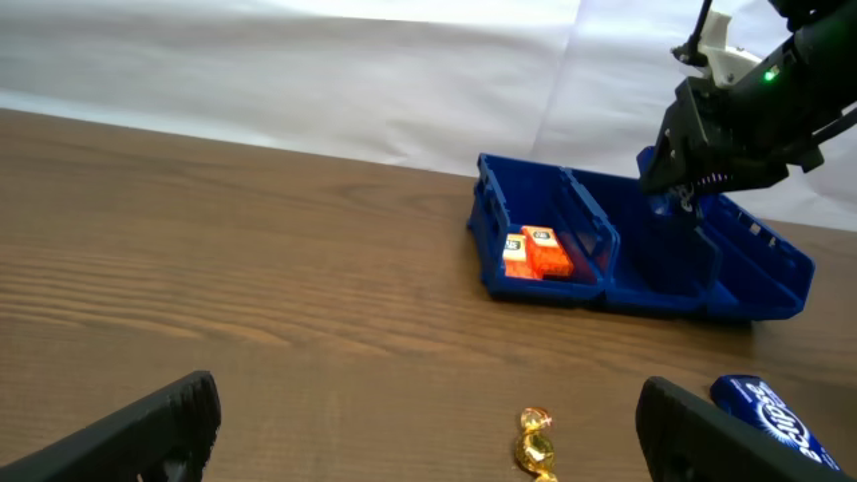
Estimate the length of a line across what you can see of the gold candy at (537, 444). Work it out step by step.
Physical span ≈ 2.1 cm
Edges: (518, 446), (551, 443)
Apparent span = √((551 − 518)² + (446 − 443)²) = 33 px
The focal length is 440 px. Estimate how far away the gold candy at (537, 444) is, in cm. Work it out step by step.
Depth = focal length × physical span ÷ apparent span = 440 × 2.1 ÷ 33 = 28.0 cm
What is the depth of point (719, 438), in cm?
6.8
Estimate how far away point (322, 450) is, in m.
0.250
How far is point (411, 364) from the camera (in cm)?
31.6
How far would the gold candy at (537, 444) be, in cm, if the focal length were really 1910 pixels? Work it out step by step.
Depth = focal length × physical span ÷ apparent span = 1910 × 2.1 ÷ 33 = 121.5 cm
